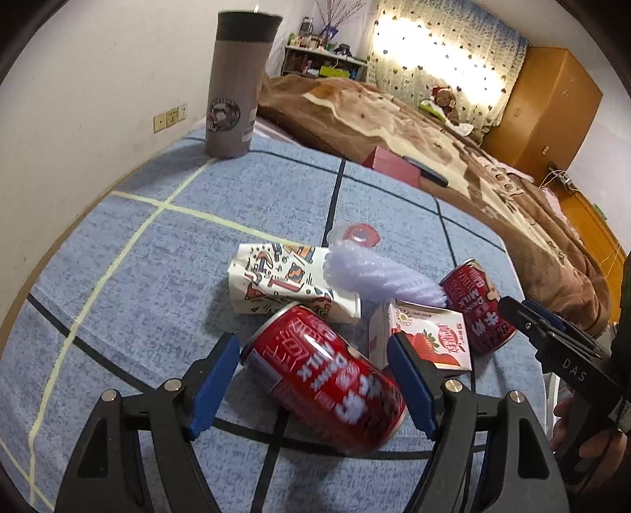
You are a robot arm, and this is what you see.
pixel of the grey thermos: column 236, row 83
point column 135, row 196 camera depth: 20.3 cm.
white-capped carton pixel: Not in this picture.
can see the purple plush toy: No.
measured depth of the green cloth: Not visible.
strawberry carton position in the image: column 429, row 336
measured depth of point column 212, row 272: 17.6 cm.
